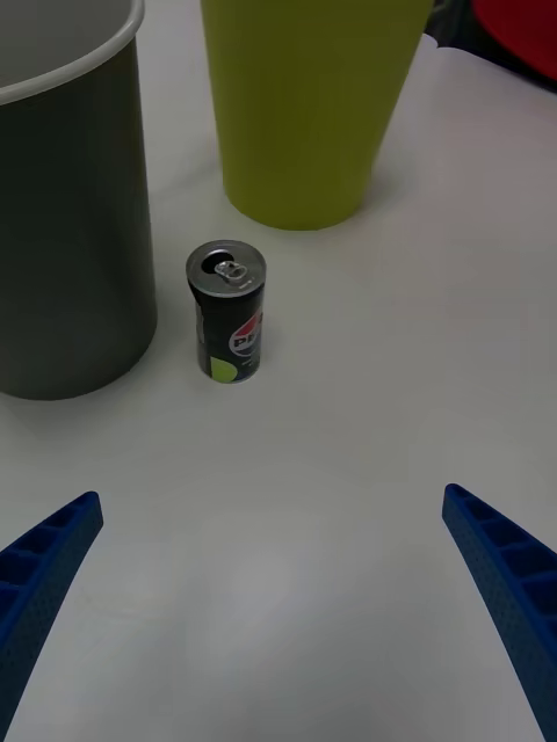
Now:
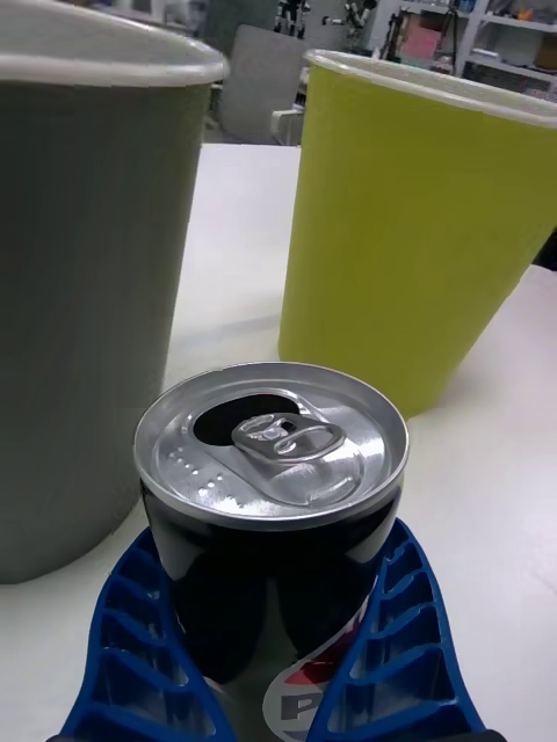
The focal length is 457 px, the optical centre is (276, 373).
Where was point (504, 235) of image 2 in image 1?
[374, 59]
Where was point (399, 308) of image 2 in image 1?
[309, 138]
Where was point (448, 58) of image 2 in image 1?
out of view
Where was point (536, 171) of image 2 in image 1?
[386, 0]
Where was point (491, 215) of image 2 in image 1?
[360, 45]
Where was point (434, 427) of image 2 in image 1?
[358, 227]
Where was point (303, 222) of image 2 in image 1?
[217, 76]
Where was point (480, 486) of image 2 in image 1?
[395, 263]
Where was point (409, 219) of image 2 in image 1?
[298, 63]
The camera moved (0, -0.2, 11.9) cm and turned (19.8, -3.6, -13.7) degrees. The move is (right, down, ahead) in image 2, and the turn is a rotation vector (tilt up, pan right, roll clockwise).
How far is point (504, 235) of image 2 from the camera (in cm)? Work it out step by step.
Match in image 1: (374, 59)
Lens distortion: small
Without the rotation = (374, 59) rotated by (-19.8, 3.6, 13.7) degrees = (434, 278)
Shift in x = 434 - 504 = -70 px
Pixels from centre = 434 - 276 = 158 px
Depth = (focal length × move right - pixels from centre × move ahead) / shift = (457 × 0 - 158 × 11.9) / (-70) = (0 - 1880.2) / (-70) = -1880.2 / (-70) = 26.9 cm
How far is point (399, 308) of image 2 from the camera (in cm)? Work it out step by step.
Match in image 1: (309, 138)
Lens distortion: small
Without the rotation = (309, 138) rotated by (-19.8, 3.6, 13.7) degrees = (365, 327)
Shift in x = 365 - 399 = -34 px
Pixels from centre = 365 - 276 = 89 px
Depth = (focal length × move right - pixels from centre × move ahead) / shift = (457 × 0 - 89 × 11.9) / (-34) = (0 - 1059.1) / (-34) = -1059.1 / (-34) = 31.1 cm
